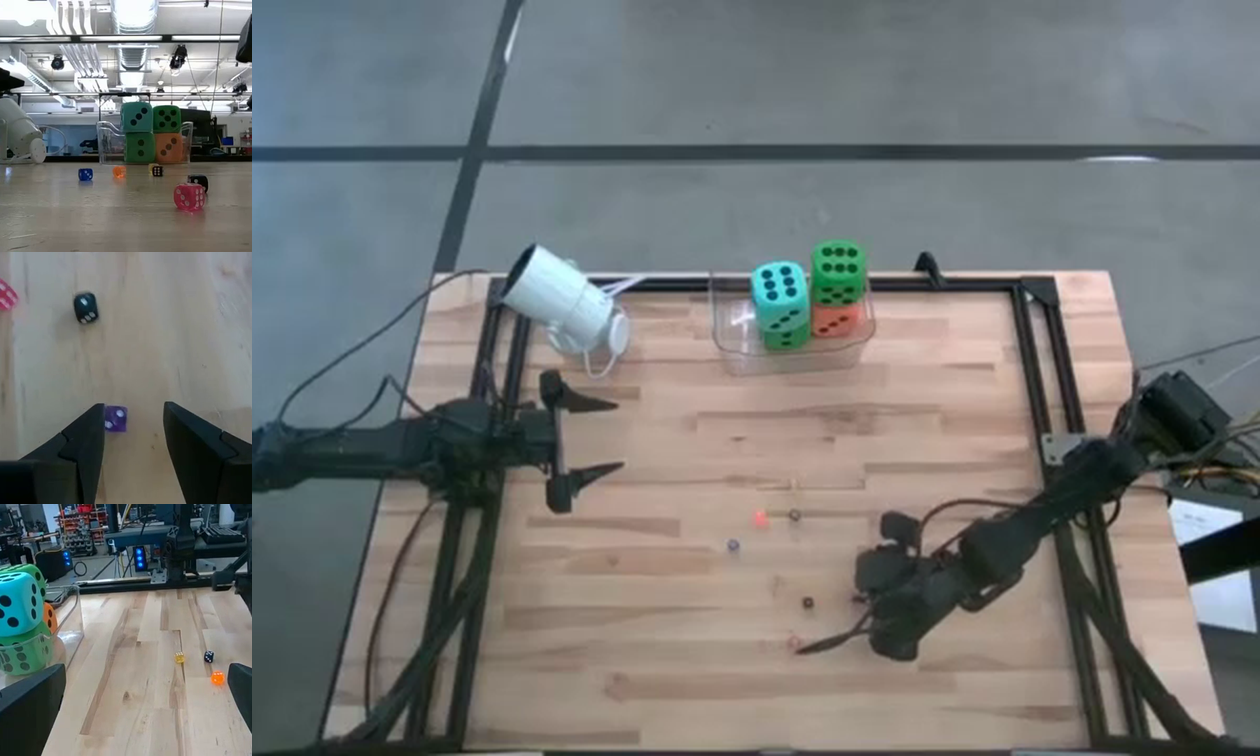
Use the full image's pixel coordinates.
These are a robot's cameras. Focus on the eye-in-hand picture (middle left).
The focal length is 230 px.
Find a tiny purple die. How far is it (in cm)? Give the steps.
Pixel: (116, 418)
Edge pixels: (116, 405), (116, 432)
Size in pixels = 432 − 405 = 27 px
Real size ≈ 1.4 cm
Depth = focal length × real size ÷ size in pixels = 230 × 1.4 ÷ 27 = 11.9 cm
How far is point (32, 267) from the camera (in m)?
0.159
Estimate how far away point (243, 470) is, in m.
0.054
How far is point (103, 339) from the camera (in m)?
0.142
